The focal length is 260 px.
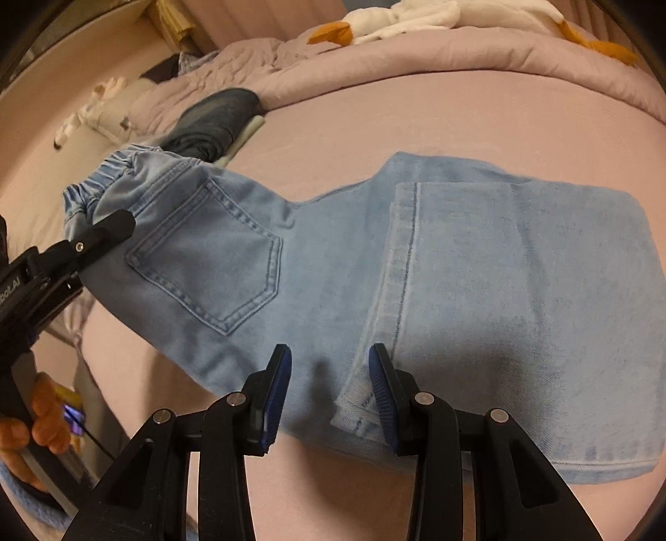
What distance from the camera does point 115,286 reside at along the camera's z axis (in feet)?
0.34

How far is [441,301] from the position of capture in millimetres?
126

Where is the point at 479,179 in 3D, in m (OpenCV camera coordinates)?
(0.098, -0.069, 0.140)

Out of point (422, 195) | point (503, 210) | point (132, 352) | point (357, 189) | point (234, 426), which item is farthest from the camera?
point (132, 352)

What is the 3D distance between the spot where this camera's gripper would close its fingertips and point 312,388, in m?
0.03

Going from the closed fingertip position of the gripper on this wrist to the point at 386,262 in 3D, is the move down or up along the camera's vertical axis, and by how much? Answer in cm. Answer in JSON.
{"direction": "up", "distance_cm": 4.9}

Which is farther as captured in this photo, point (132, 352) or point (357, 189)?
point (132, 352)

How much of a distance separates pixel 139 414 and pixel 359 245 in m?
0.28

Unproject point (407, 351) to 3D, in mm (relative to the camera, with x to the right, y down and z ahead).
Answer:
(38, 35, 124)

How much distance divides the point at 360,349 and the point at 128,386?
29.4 centimetres

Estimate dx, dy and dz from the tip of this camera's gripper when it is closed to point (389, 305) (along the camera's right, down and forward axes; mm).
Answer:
(30, -25, 9)

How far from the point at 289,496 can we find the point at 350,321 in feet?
0.38

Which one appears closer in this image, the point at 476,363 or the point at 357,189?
the point at 476,363

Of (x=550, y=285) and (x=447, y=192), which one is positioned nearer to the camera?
(x=550, y=285)

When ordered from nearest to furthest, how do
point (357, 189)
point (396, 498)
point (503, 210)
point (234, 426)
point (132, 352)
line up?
point (234, 426) → point (396, 498) → point (503, 210) → point (357, 189) → point (132, 352)

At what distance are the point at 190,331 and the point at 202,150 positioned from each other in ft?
1.29

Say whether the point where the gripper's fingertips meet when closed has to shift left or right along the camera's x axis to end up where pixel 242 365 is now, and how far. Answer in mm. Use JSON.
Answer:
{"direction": "left", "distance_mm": 59}

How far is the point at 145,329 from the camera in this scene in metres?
0.12

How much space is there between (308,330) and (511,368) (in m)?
0.12

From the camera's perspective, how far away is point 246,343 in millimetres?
159

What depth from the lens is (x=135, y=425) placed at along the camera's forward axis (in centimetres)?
18.6

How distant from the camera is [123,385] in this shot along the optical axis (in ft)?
0.74

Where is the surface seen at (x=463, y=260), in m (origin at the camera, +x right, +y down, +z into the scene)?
(0.071, -0.013, 0.127)

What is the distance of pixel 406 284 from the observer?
0.452 feet

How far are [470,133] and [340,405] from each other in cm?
26.7

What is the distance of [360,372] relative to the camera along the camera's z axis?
0.13 m

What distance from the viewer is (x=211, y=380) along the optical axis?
13.7 cm
